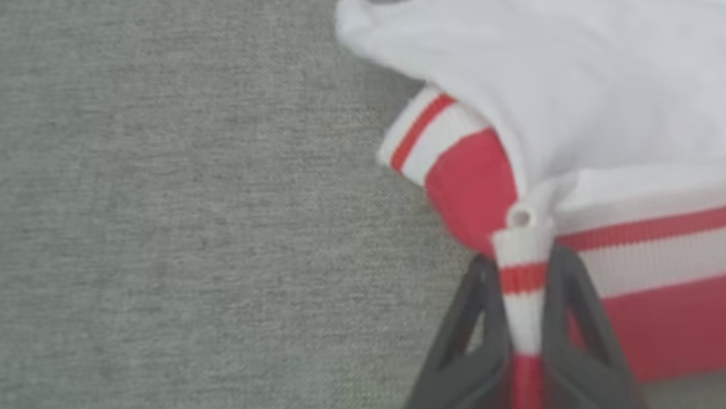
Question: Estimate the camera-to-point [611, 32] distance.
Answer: 14.2 centimeters

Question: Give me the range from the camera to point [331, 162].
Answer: 17.3 centimeters

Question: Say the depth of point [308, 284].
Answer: 16.1 centimeters

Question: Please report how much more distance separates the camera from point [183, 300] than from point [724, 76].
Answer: 3.2 centimeters

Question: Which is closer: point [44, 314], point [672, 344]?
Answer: point [672, 344]

